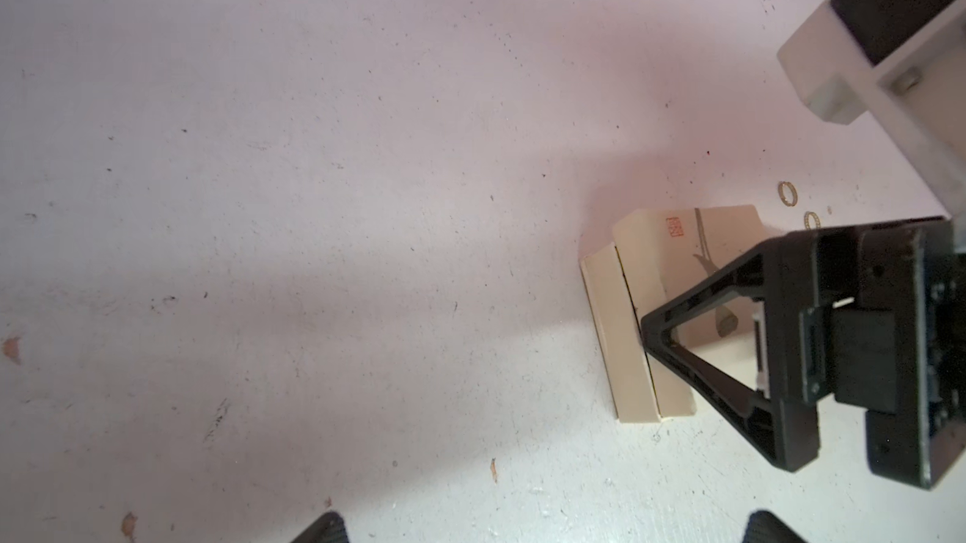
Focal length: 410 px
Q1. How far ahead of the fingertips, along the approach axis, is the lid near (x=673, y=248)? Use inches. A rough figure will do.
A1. 5 in.

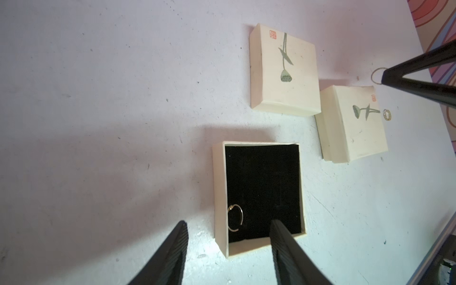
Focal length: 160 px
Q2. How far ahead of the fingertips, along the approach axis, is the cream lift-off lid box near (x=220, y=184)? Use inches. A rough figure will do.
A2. 2 in.

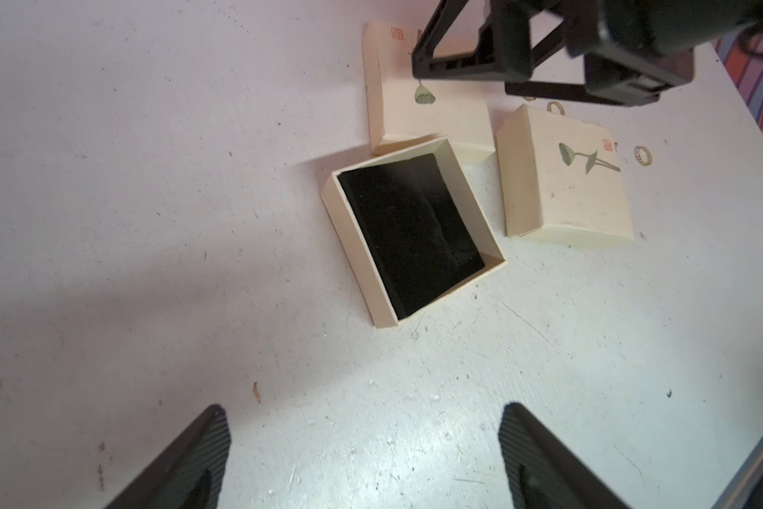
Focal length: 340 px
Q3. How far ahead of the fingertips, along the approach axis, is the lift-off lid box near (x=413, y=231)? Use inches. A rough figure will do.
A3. 5 in.

